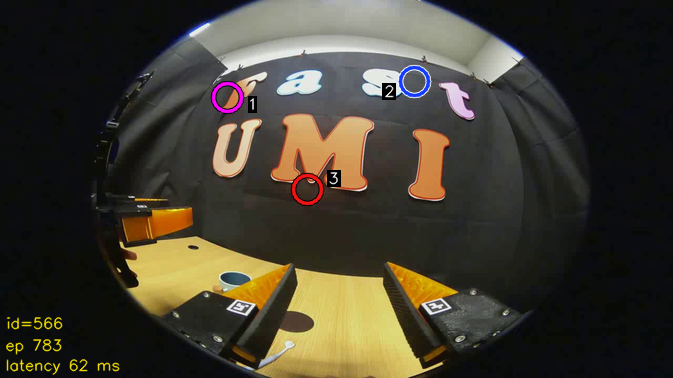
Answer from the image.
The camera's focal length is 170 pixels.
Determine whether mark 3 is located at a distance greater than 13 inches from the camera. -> Yes
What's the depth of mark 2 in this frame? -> Roughly 21.2 inches
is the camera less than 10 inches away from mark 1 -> No
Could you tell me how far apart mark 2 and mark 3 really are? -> Roughly 28.5 inches
